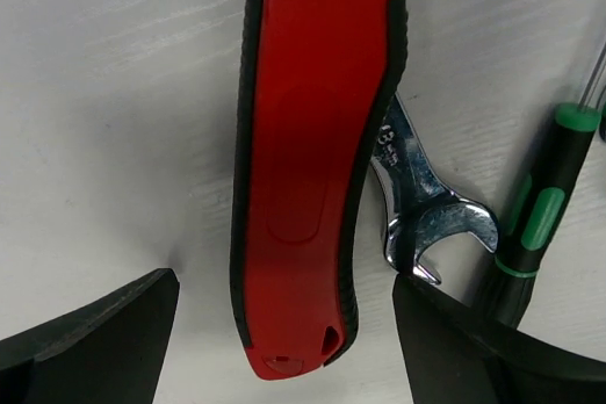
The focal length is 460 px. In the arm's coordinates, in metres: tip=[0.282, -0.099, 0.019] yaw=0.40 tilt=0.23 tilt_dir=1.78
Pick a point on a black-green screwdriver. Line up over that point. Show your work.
Black-green screwdriver: at (533, 216)
Where the gripper would land: (286, 280)
Offset right in the image ≈ 0.069 m
Offset up in the image ≈ 0.032 m
Image right, in the arm's axes = (cos(yaw), sin(yaw)) = (cos(0.40), sin(0.40)) = (0.921, 0.389)
Image up, in the arm's axes = (-sin(yaw), cos(yaw)) = (-0.389, 0.921)
Move = offset right * image right + offset up * image up = 0.069 * (0.921, 0.389) + 0.032 * (-0.389, 0.921) = (0.051, 0.056) m
Goal = tip + move = (0.282, -0.099) + (0.051, 0.056) = (0.333, -0.043) m
Length of the move = sqrt(0.051^2 + 0.056^2) = 0.076 m
Lined up before moving (within 0.02 m)? 0.076 >= 0.02, so no
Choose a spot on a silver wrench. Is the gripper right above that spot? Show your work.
Silver wrench: at (424, 193)
Where the gripper would land: (286, 280)
Offset right in the image ≈ 0.039 m
Offset up in the image ≈ 0.036 m
Image right, in the arm's axes = (cos(yaw), sin(yaw)) = (cos(0.40), sin(0.40)) = (0.921, 0.389)
Image up, in the arm's axes = (-sin(yaw), cos(yaw)) = (-0.389, 0.921)
Move = offset right * image right + offset up * image up = 0.039 * (0.921, 0.389) + 0.036 * (-0.389, 0.921) = (0.022, 0.048) m
Goal = tip + move = (0.282, -0.099) + (0.022, 0.048) = (0.304, -0.051) m
Length of the move = sqrt(0.022^2 + 0.048^2) = 0.053 m
Lined up (within 0.02 m)? 0.053 >= 0.02, so no
